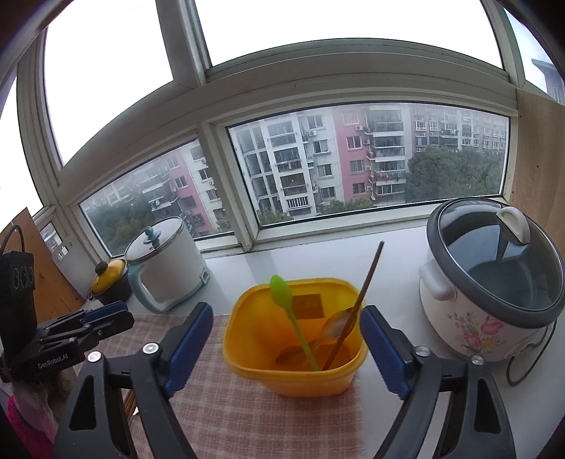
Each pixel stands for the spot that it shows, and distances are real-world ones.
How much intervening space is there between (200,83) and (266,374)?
49.1cm

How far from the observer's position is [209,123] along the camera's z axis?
0.387m

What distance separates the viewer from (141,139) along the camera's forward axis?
381 millimetres

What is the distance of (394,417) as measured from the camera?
19.2 centimetres

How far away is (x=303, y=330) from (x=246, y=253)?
0.310 metres

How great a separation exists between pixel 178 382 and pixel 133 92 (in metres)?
0.608

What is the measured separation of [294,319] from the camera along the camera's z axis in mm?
256

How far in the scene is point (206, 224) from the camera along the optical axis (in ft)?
1.988

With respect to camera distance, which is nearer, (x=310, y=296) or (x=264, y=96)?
(x=310, y=296)

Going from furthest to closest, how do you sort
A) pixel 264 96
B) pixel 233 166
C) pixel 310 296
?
pixel 233 166
pixel 264 96
pixel 310 296

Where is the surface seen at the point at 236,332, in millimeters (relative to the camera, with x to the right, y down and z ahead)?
(-53, 96, 226)

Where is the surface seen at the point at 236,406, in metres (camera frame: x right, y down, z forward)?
(-0.072, 0.241, 0.255)

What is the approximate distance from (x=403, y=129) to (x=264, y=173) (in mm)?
359

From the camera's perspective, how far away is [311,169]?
49.2 centimetres

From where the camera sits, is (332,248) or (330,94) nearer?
(330,94)

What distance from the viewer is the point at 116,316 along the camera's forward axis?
0.475ft

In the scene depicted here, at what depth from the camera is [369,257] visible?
1.470ft

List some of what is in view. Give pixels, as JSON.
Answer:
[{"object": "wide window", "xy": [367, 166]}]
